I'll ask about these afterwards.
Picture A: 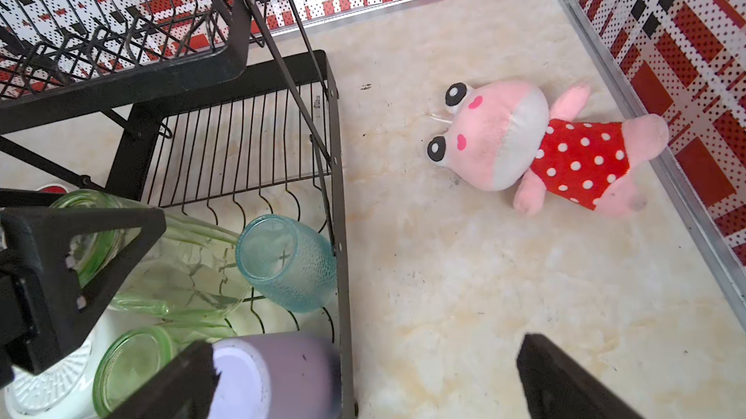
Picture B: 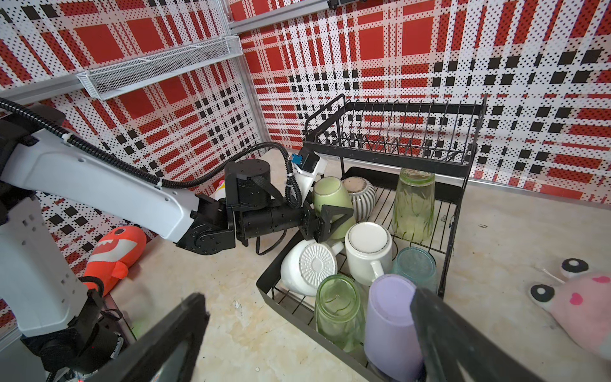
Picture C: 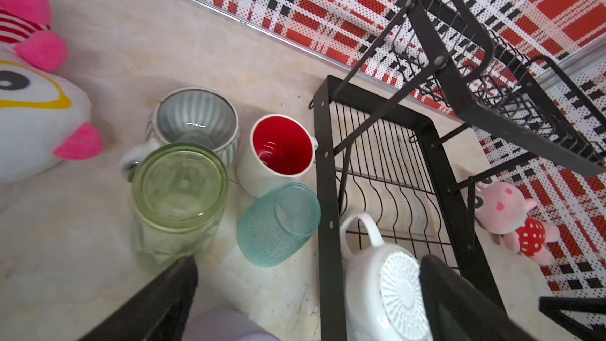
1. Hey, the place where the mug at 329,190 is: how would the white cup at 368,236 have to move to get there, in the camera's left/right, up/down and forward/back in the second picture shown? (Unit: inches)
left by 2.7 inches / up by 3.1 inches / forward by 0.6 inches
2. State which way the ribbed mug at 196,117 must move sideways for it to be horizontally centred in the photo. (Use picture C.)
right
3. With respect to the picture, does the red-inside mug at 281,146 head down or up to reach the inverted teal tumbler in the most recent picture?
down
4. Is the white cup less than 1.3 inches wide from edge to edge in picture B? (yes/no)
no
